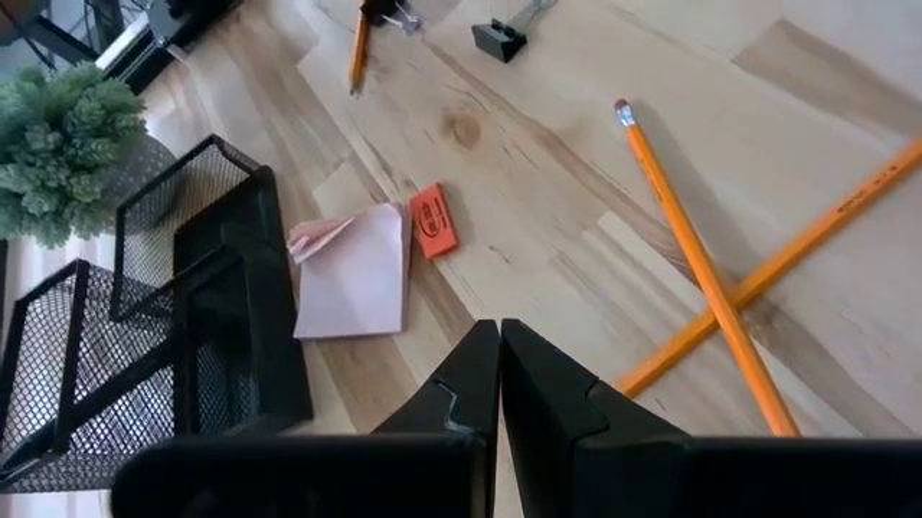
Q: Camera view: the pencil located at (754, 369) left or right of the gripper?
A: right
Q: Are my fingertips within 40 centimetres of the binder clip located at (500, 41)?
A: yes
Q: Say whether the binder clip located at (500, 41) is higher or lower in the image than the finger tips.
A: higher
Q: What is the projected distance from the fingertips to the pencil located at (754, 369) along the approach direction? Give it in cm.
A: 5.1 centimetres
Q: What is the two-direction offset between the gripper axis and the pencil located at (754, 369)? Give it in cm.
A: 9.7 centimetres right, 4.0 centimetres down
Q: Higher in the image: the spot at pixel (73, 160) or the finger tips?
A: the spot at pixel (73, 160)
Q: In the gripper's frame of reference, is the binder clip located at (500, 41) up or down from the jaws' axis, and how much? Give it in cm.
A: 8.7 centimetres up
